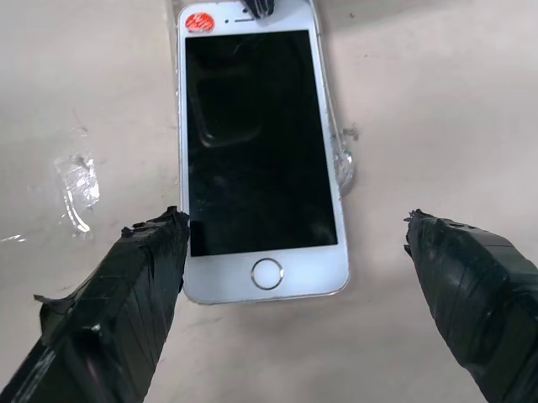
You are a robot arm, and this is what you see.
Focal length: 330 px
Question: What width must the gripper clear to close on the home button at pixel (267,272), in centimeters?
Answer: 1.1cm.

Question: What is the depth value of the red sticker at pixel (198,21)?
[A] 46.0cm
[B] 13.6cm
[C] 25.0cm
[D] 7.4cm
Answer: [B] 13.6cm

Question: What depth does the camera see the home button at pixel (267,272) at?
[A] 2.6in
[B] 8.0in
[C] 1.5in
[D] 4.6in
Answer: [D] 4.6in

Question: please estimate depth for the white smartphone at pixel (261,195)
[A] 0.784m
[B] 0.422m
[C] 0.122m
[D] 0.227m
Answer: [C] 0.122m

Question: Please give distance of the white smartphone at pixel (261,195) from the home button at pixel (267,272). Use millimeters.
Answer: 28mm.

